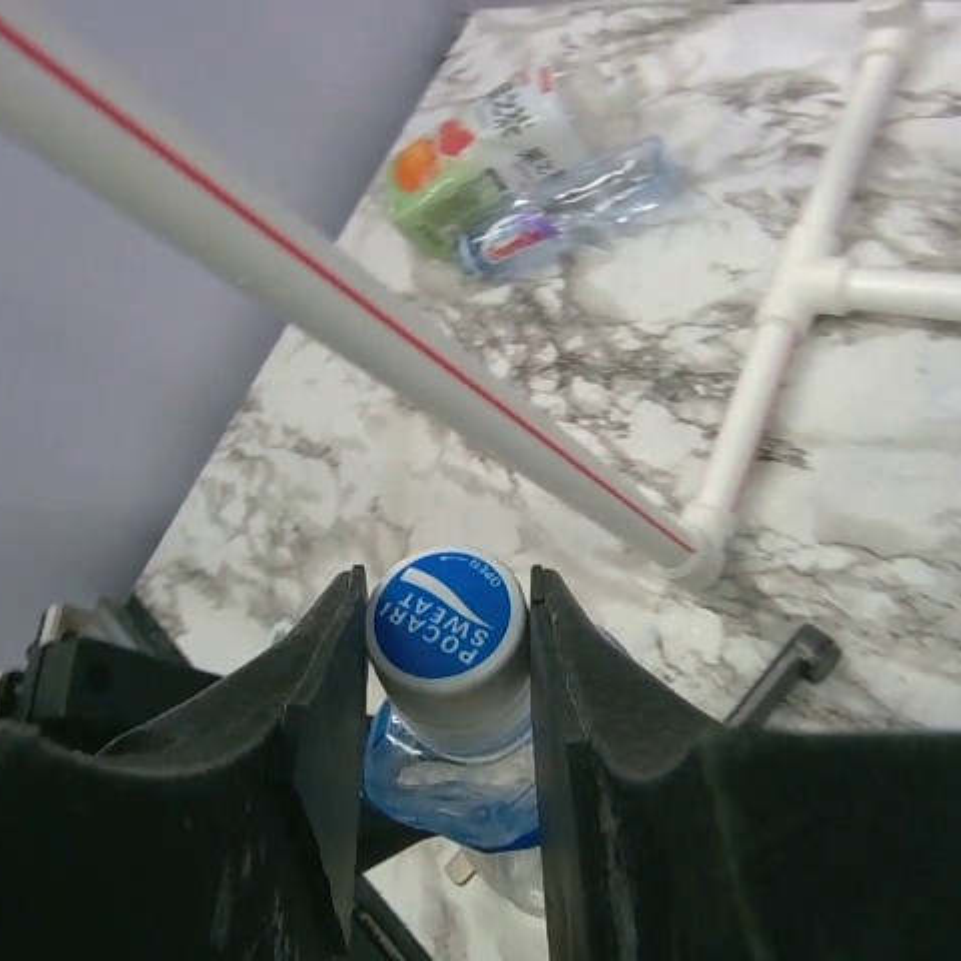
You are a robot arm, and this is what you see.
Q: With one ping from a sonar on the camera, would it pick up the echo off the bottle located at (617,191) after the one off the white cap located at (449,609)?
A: Yes.
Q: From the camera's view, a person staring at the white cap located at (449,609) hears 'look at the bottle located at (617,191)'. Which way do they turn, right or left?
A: Right.
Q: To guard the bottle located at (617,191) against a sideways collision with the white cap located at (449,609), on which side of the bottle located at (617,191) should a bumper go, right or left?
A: Left.
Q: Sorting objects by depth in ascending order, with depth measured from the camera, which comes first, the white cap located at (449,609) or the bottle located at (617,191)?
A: The white cap.
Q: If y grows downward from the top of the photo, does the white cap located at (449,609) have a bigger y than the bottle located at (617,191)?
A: Yes.
